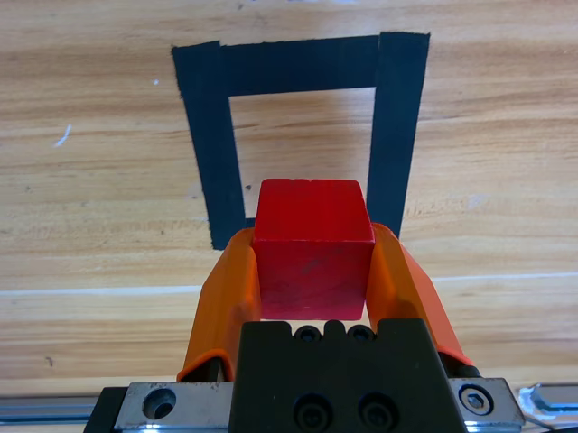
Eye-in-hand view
In this photo, of the red cube near (312, 249) and the spot at (419, 69), the one closer to the camera is the red cube near (312, 249).
The camera's distance to the spot at (412, 322) comes out to 8 centimeters.
The distance from the camera to the spot at (233, 286) minus the distance to the spot at (418, 371) comes out to 3 centimeters.
By my estimate, the tape square near (211, 143) is 16 centimeters from the camera.
The depth of the spot at (429, 88) is 15 centimeters.
Of the spot at (308, 266) and the spot at (244, 141), the lower depth value goes to the spot at (308, 266).
